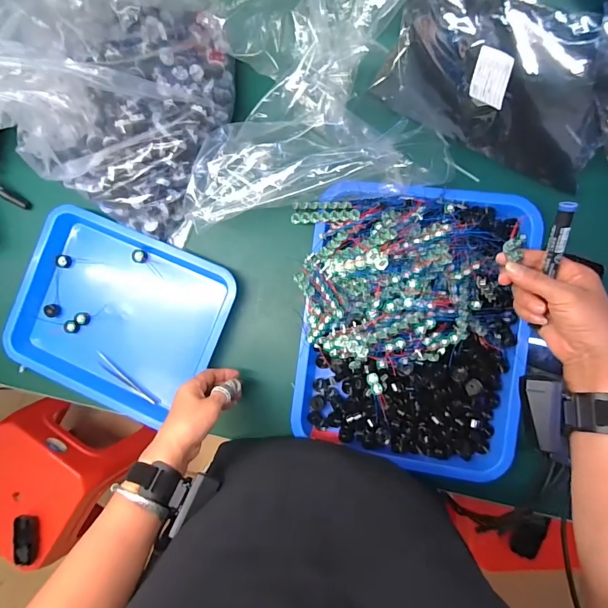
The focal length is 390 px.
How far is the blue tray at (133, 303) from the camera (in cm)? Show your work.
Edge pixels: (23, 279), (211, 357)
Real size ≈ 32.0 cm
Size in the image = √((211 − 23)² + (357 − 279)²) = 204 px
Distance = focal length × real size / size in the image = 390 × 32.0 / 204 = 61.2 cm
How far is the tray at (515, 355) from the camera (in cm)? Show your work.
Edge pixels: (440, 188), (404, 467)
Real size ≈ 37.2 cm
Size in the image = √((440 − 404)² + (467 − 188)²) = 281 px
Distance = focal length × real size / size in the image = 390 × 37.2 / 281 = 51.6 cm
